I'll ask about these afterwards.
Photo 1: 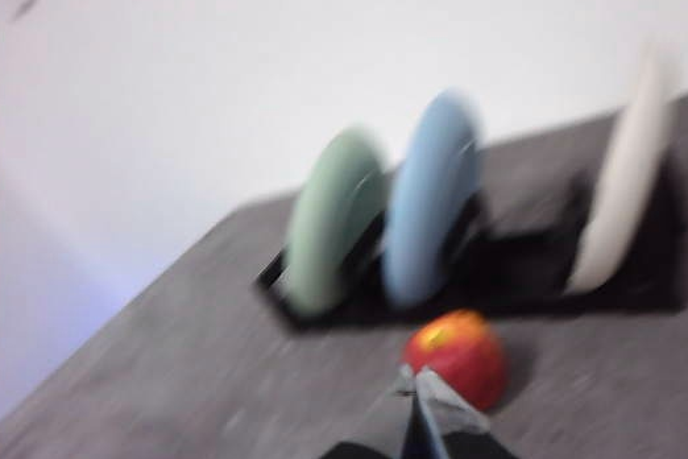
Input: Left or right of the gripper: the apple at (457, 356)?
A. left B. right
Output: B
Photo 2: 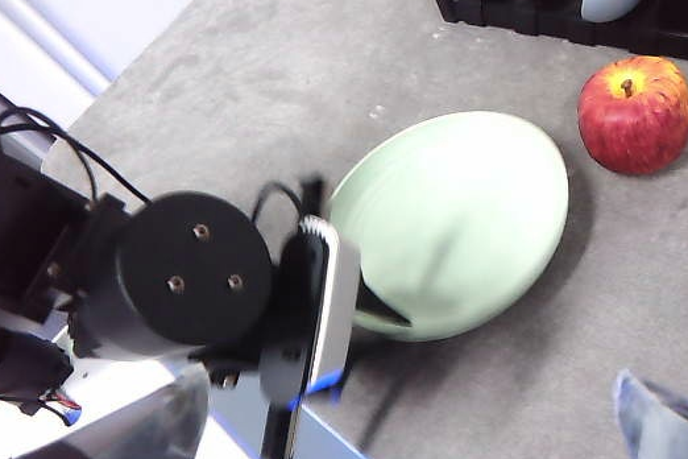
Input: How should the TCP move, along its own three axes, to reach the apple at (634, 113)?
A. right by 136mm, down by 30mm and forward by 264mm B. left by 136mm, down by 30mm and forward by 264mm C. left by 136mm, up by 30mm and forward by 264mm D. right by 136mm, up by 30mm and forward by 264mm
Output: D
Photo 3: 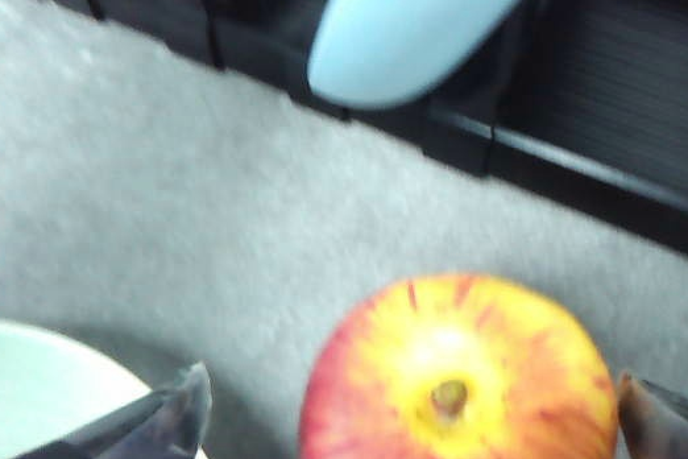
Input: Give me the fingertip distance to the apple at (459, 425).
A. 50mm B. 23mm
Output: B
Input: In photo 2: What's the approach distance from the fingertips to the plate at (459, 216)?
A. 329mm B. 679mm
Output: A
